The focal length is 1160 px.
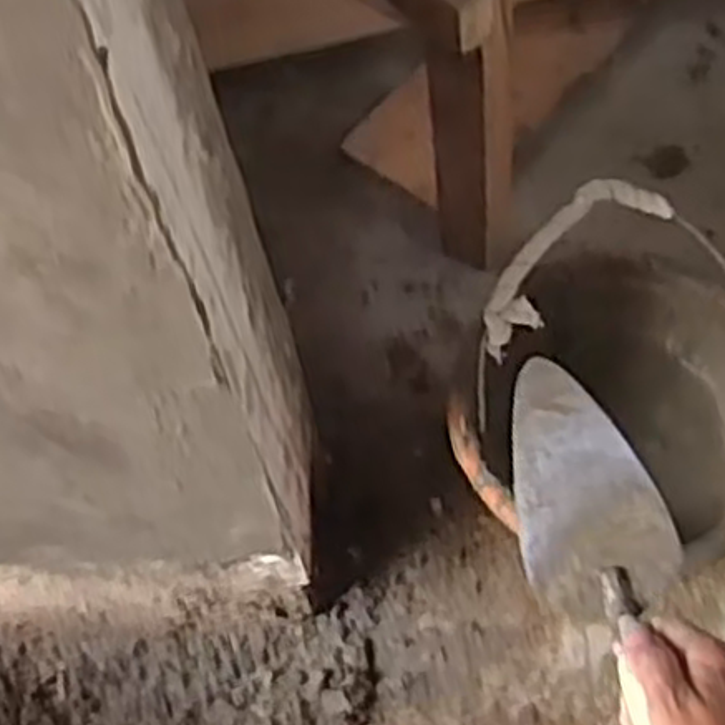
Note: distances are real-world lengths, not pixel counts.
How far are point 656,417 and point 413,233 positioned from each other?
0.330 m

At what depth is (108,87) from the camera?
0.424m

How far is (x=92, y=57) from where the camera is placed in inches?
16.15

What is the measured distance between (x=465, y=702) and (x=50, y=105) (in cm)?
61.6

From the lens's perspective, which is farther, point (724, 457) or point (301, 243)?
point (301, 243)

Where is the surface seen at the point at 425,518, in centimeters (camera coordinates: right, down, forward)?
(5.3, 13.2, 96.9)

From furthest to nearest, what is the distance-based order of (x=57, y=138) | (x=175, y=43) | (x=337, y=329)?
(x=337, y=329) > (x=175, y=43) > (x=57, y=138)

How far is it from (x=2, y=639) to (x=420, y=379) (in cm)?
41.3

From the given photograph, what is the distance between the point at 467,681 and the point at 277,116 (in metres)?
0.624

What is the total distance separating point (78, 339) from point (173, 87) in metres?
0.123

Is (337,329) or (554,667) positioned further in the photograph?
(337,329)

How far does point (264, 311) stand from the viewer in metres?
0.729

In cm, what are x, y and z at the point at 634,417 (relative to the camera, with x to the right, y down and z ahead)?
(21.8, 4.4, 91.6)

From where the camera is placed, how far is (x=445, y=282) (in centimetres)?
109.2

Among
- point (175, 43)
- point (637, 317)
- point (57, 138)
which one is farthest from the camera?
point (637, 317)

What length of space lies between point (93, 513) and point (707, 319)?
0.477m

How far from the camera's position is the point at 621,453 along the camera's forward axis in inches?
27.00

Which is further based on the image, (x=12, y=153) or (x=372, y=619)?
(x=372, y=619)

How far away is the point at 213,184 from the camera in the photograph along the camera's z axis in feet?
2.002

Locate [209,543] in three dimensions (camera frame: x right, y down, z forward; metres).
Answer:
(-0.100, 0.119, 0.759)

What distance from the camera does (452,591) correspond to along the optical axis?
36.78 inches

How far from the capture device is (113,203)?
18.47 inches

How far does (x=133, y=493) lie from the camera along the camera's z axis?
0.695 m
